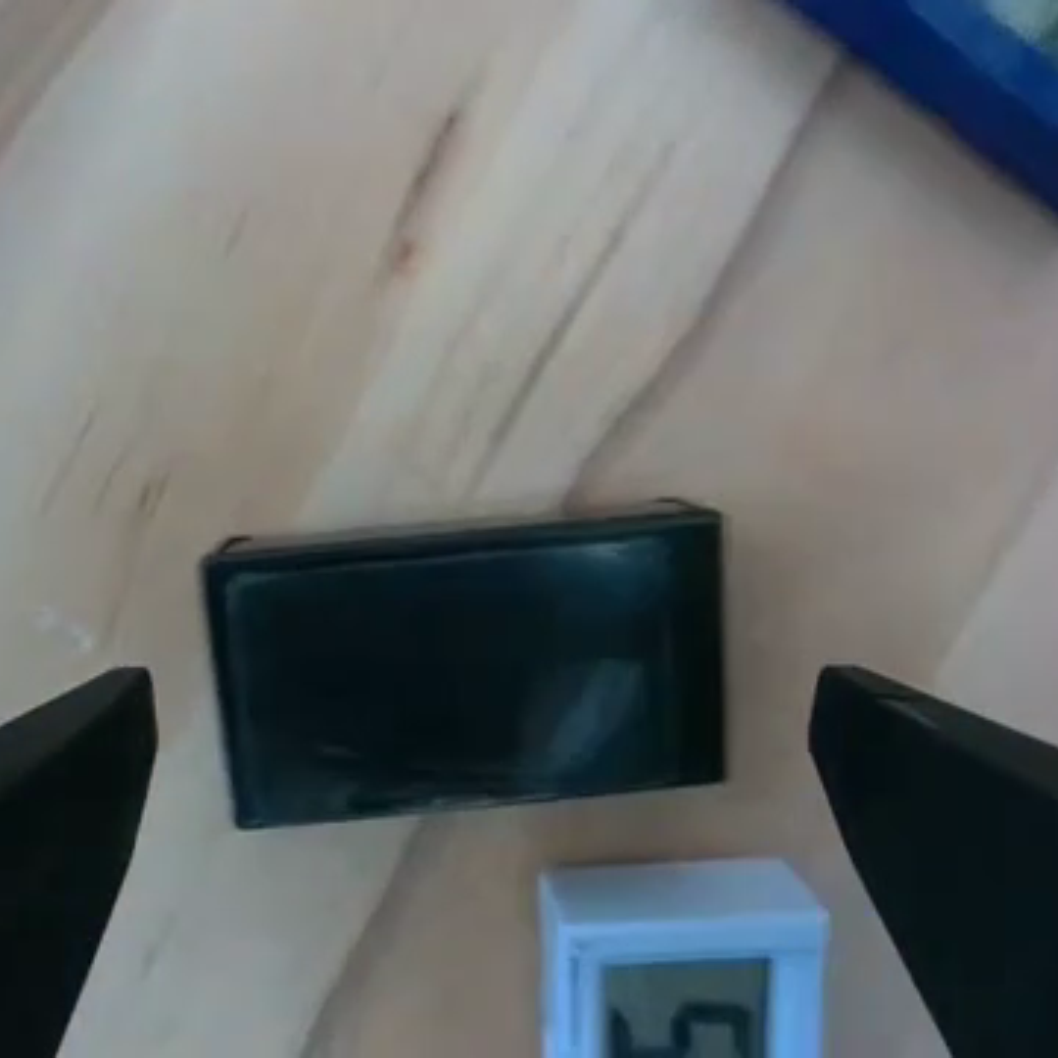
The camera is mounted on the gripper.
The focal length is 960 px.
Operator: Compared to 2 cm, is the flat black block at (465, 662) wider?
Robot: Yep.
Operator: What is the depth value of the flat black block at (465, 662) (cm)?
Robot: I'd estimate 11 cm.
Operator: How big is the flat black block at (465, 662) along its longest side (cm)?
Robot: Somewhere around 6 cm.
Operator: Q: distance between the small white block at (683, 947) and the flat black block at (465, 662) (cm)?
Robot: roughly 5 cm
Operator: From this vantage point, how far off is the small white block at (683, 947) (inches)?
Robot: 5 in from the camera.
